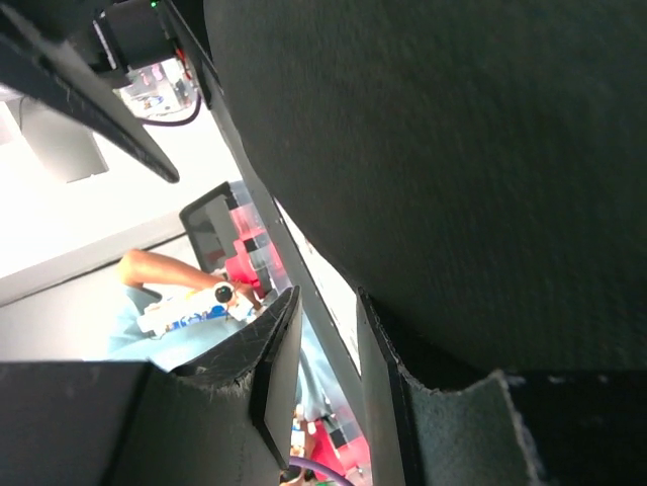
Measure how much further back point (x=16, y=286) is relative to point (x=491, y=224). 209.9cm more distance.
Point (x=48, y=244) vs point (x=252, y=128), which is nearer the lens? Point (x=252, y=128) is closer.
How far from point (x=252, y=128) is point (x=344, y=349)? Best guess: 18.8cm.
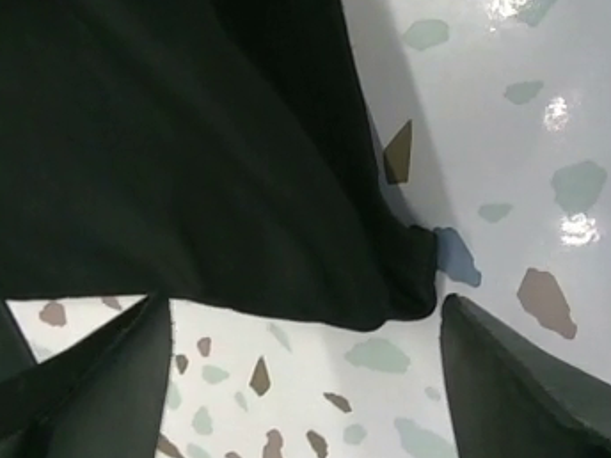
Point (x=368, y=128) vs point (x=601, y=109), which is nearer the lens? Point (x=601, y=109) is closer.
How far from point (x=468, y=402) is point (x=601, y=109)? Best guess: 7.0cm.
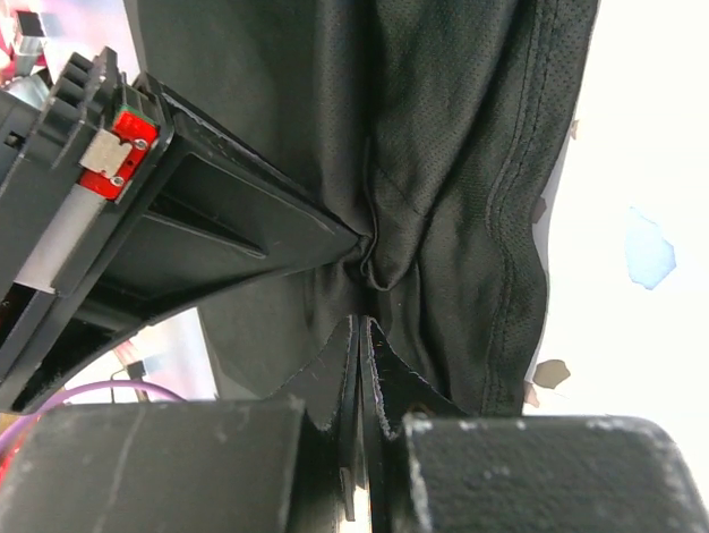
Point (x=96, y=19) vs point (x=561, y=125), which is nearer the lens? Point (x=561, y=125) is closer.
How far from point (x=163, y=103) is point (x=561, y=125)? Best guess: 10.2cm.
